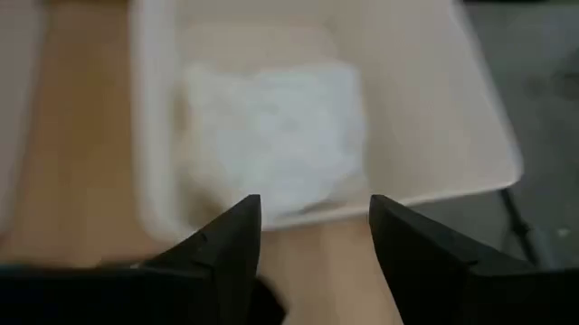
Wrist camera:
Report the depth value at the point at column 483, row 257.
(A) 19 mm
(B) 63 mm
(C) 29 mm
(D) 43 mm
B
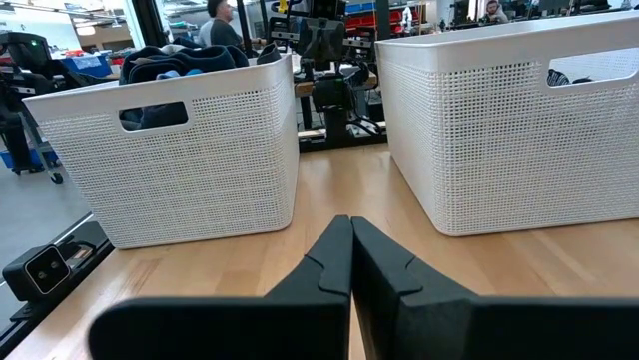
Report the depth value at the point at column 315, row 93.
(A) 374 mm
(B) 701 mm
B
